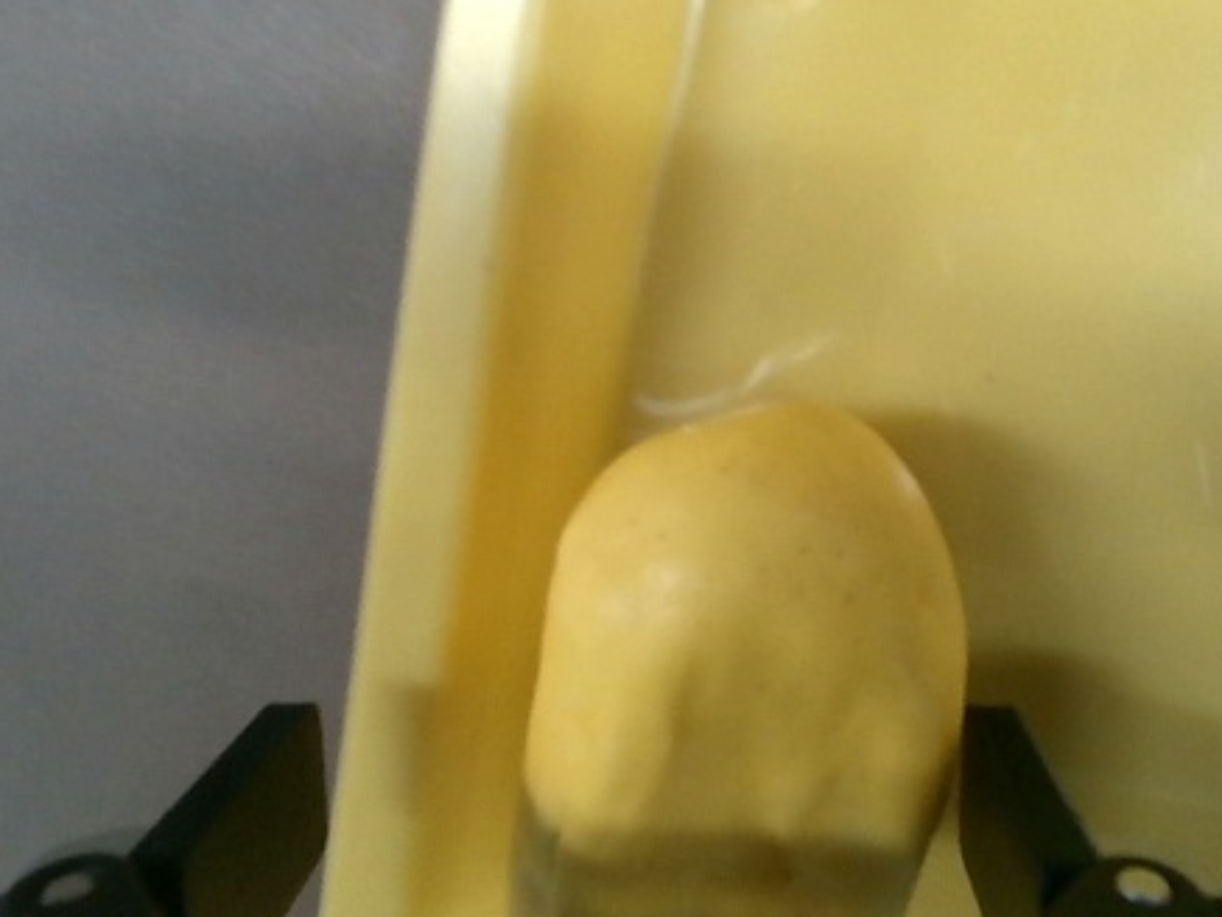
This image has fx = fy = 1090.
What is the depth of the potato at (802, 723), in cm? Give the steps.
Actual size ~ 5.6 cm
Opposite edges: (533, 704), (959, 734)
Apparent size = sqrt((959 - 533)**2 + (734 - 704)**2) = 427 px
Distance = focal length * actual size / apparent size = 1090 * 5.6 / 427 = 14.3 cm
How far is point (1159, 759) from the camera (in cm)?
16.0
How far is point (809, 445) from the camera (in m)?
0.137
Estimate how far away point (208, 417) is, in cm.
20.4
